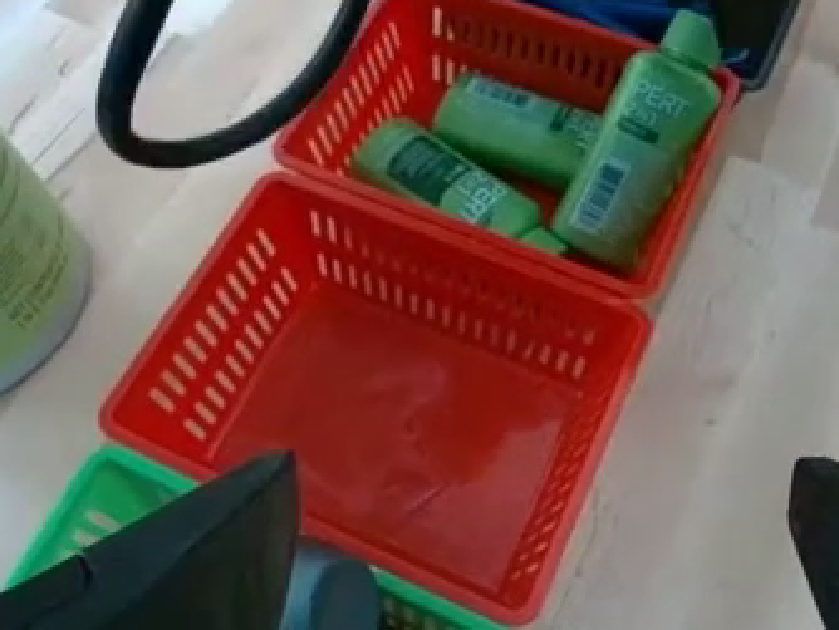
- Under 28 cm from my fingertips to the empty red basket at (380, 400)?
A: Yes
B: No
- A
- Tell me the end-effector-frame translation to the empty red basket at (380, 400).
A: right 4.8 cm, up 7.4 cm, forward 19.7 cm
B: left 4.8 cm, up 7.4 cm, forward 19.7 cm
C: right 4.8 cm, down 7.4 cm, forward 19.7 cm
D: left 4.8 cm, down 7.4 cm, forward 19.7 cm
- D
